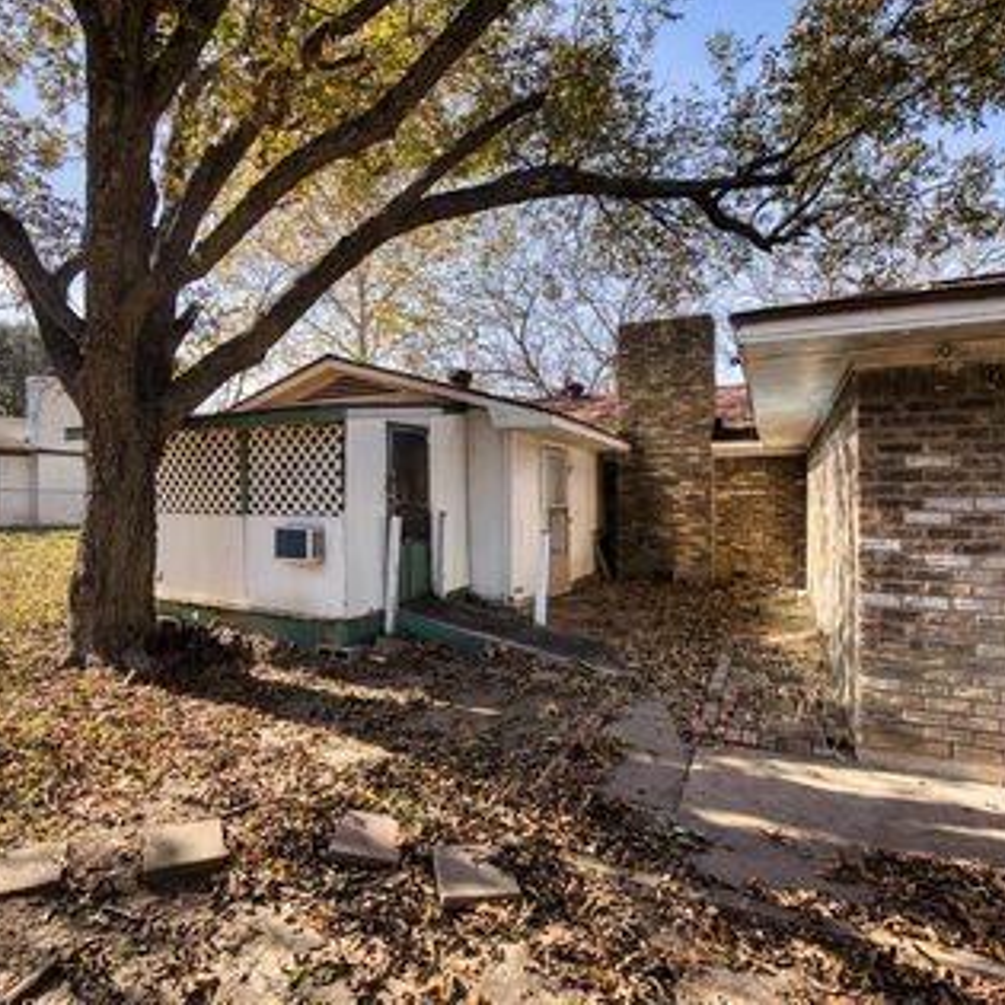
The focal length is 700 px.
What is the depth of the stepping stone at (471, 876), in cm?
303.7
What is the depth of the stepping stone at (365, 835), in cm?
332.9
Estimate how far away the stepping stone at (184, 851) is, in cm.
318.4
